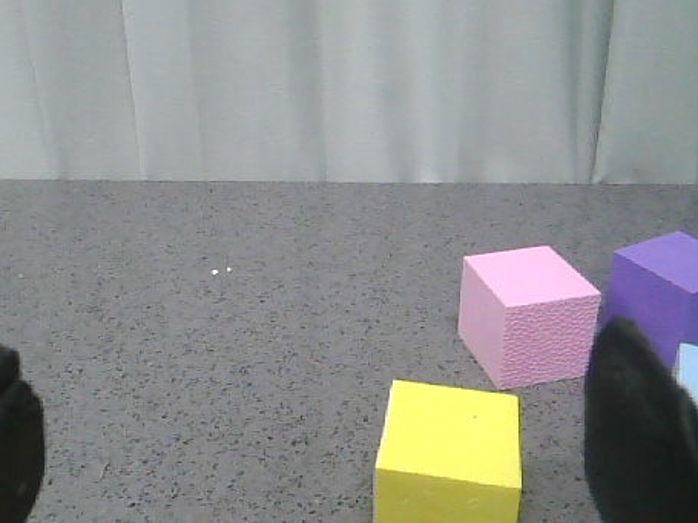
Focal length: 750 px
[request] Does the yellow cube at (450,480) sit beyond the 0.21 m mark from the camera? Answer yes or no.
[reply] Yes.
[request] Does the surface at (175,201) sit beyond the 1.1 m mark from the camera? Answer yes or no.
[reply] No.
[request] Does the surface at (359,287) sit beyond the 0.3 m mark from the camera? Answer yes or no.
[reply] Yes.
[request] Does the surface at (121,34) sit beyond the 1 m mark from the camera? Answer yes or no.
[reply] No.
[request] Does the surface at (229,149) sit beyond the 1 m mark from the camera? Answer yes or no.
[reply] No.
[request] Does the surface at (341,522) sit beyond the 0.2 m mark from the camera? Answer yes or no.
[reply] Yes.
